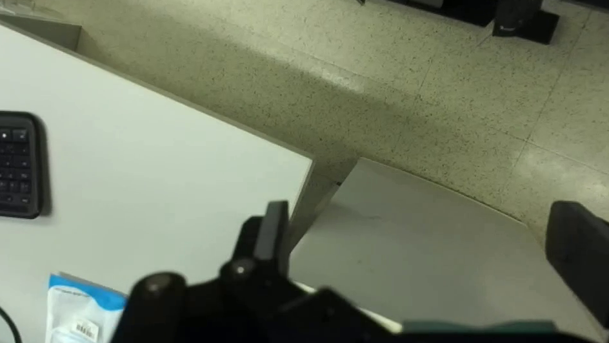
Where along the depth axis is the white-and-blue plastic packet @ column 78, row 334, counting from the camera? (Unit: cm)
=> Roughly 75.4 cm
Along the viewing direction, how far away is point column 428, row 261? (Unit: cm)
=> Roughly 70.4 cm
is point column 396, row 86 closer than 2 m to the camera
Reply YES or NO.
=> YES
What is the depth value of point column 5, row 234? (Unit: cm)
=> Roughly 75.3 cm
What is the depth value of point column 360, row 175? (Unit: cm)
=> Roughly 109.7 cm
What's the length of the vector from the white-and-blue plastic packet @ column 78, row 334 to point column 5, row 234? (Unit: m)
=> Roughly 0.190 m
